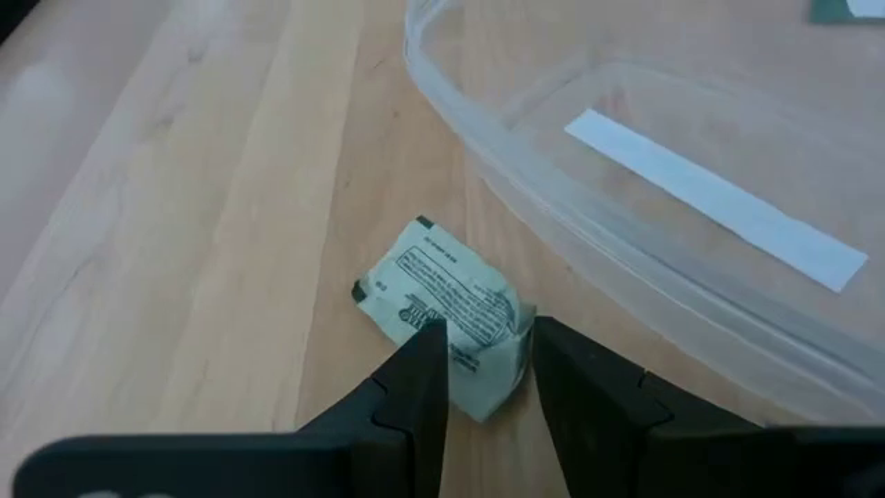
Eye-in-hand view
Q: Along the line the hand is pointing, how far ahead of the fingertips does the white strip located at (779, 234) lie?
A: 0.7 centimeters
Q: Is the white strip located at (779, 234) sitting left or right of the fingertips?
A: Right
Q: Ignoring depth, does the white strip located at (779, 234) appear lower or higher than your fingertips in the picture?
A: Higher
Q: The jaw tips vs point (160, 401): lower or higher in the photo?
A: Higher
